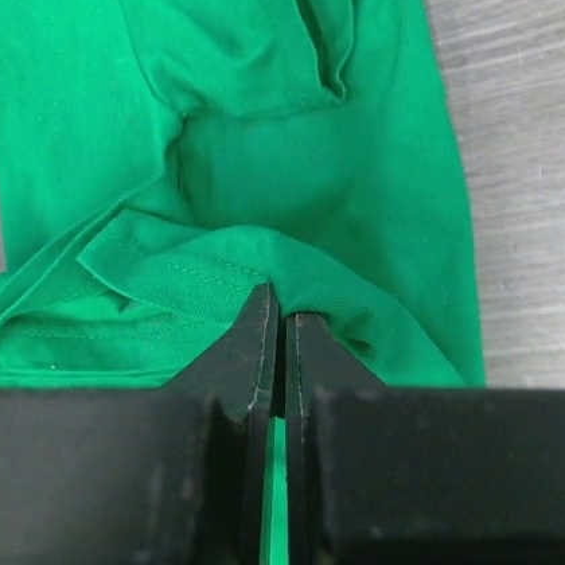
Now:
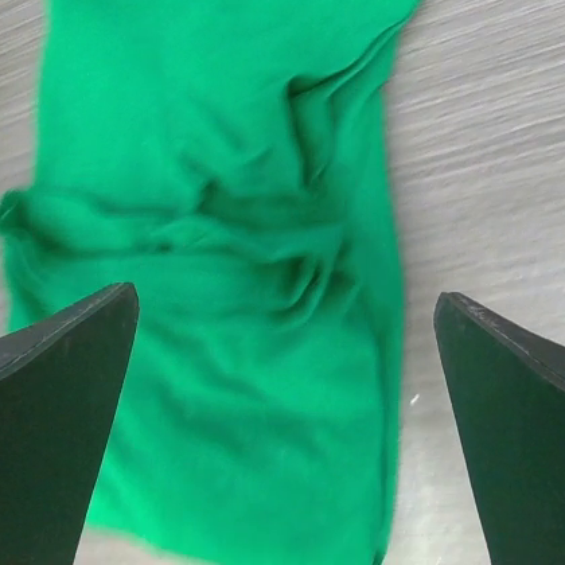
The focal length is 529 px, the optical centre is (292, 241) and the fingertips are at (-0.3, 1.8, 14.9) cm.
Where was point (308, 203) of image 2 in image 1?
[335, 107]
